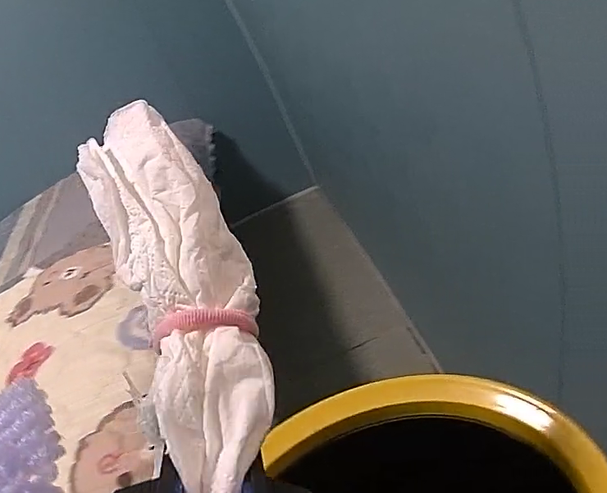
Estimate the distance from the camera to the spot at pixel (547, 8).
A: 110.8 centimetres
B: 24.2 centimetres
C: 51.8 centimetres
B
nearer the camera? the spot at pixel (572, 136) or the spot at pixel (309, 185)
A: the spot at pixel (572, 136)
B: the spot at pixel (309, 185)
A
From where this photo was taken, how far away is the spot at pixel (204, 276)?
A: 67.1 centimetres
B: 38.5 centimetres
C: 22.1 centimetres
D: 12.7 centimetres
D
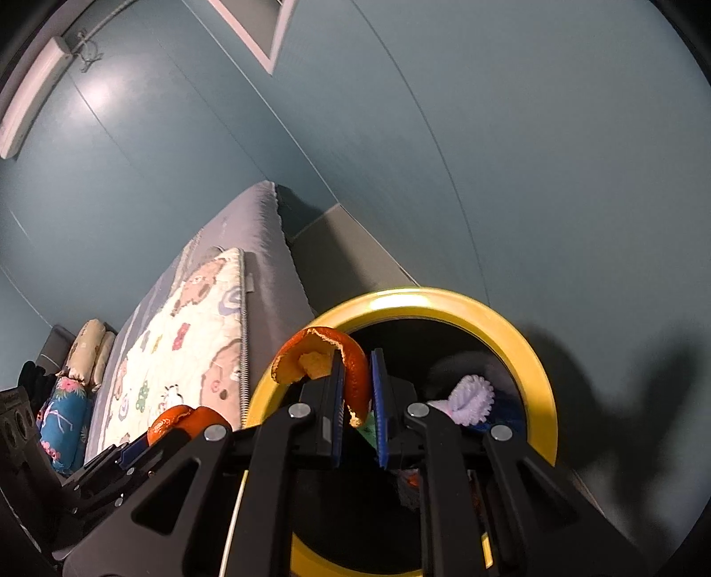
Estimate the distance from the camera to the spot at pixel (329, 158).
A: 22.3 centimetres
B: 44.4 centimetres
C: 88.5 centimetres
C
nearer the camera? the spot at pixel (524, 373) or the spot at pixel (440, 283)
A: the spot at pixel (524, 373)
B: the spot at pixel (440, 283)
A
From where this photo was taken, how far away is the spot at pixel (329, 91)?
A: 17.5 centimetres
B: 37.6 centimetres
B
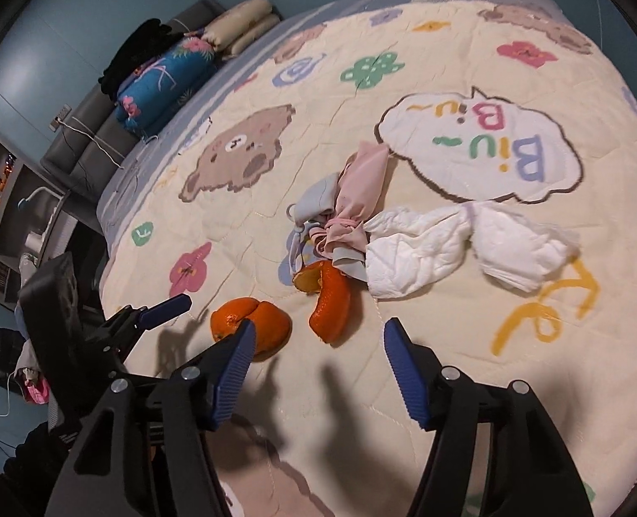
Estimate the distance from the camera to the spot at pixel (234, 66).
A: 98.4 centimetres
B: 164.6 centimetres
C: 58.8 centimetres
A
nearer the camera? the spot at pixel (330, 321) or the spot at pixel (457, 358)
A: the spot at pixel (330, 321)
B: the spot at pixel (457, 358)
B
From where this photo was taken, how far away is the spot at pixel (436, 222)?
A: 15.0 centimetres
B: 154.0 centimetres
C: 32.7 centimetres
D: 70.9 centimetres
A
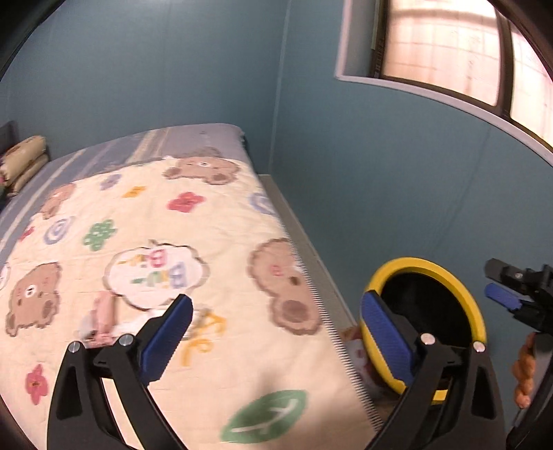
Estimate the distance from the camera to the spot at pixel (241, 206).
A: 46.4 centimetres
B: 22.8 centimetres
A
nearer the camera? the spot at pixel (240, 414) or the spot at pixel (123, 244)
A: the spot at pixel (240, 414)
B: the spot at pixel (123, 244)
A
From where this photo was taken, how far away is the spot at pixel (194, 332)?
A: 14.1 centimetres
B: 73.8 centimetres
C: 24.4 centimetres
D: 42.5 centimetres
C
